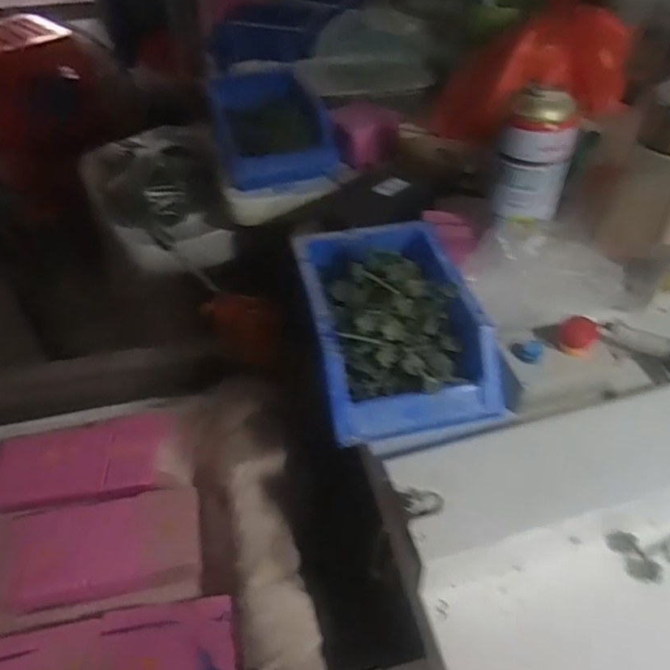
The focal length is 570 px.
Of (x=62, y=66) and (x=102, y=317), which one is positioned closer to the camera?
(x=102, y=317)

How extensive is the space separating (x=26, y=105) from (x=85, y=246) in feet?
1.890

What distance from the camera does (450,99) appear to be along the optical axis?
0.713 metres

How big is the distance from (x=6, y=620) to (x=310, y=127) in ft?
1.768

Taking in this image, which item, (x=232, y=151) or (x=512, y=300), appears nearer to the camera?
(x=512, y=300)

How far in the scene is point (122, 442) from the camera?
1.764ft

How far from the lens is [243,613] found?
40.7 centimetres

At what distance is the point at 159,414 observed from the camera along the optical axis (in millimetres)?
560

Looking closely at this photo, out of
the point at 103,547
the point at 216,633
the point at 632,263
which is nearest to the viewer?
the point at 216,633

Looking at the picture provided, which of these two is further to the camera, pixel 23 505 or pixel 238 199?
pixel 238 199

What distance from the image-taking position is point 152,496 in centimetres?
48.1

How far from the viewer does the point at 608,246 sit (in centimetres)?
53.2

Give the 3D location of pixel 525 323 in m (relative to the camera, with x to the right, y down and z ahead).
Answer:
(0.162, -0.010, 0.483)

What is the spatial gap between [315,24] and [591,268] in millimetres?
556

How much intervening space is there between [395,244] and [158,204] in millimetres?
334

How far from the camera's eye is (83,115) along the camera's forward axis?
1.490m

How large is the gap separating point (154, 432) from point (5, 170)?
117.6cm

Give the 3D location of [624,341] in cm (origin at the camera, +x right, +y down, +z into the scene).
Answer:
(24.0, 0.5, 46.8)

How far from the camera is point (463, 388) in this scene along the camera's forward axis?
1.313ft

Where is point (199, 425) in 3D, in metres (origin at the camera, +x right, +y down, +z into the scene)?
(-0.127, 0.085, 0.541)

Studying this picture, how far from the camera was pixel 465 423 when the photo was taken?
1.322ft

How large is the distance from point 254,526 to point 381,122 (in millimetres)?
470

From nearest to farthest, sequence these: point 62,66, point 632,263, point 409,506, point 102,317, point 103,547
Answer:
1. point 409,506
2. point 103,547
3. point 632,263
4. point 102,317
5. point 62,66
